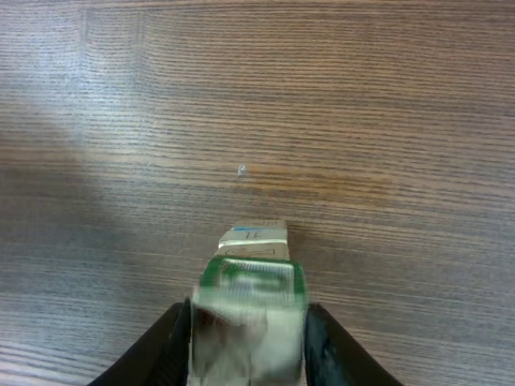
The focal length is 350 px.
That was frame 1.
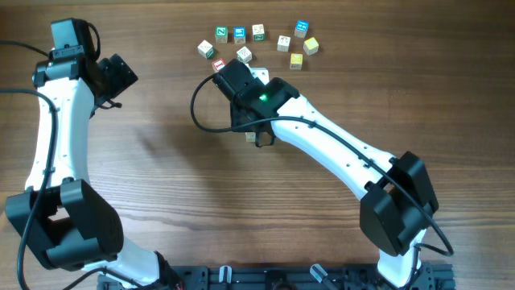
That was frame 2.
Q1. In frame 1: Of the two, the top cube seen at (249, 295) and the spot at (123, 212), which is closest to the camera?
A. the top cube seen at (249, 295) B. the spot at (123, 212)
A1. A

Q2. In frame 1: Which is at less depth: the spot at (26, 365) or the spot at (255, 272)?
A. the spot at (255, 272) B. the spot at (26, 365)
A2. A

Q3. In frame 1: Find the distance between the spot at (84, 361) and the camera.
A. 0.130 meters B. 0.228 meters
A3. B

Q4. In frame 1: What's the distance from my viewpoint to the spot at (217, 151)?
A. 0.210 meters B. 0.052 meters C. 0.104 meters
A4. A

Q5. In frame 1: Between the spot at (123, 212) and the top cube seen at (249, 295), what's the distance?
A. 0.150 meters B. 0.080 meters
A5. A

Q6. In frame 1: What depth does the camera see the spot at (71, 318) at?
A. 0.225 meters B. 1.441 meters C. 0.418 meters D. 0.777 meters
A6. A

